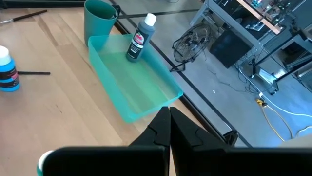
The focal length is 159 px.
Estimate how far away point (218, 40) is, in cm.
263.6
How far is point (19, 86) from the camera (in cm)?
33.7
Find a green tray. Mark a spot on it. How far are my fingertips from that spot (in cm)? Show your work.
Where the fingertips would meet: at (170, 113), depth ≈ 10.9 cm
Green tray: at (147, 93), depth ≈ 48.5 cm
Forward = object depth - fingertip depth = 48.5 - 10.9 = 37.6 cm
Right of the fingertips ≈ -3.6 cm
Down from the fingertips ≈ 0.1 cm
Straight-line distance = √(forward² + right² + down²) = √(37.6² + (-3.6)² + 0.1²) = 37.8 cm
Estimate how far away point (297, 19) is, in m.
2.58
